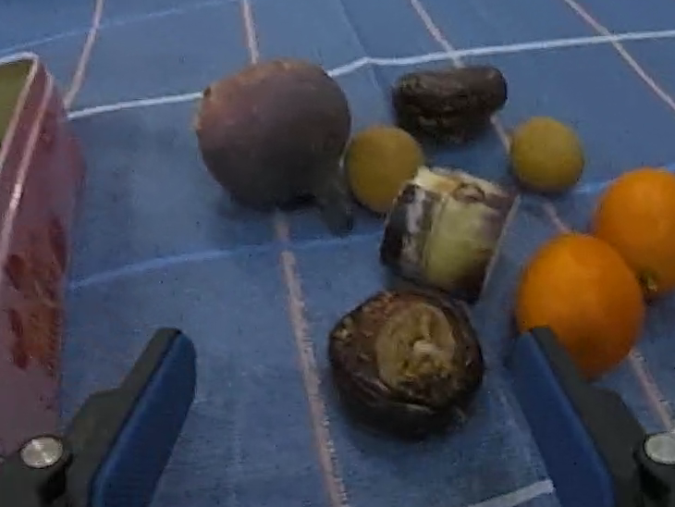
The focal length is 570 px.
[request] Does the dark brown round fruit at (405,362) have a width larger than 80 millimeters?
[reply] nope
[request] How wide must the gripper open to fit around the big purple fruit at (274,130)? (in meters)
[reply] 0.047
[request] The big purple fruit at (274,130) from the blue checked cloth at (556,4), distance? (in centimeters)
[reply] 20.5
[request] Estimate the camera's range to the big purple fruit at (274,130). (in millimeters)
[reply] 162
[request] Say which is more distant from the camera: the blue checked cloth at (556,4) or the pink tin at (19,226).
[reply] blue checked cloth
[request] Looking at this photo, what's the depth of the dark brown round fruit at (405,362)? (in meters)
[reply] 0.123
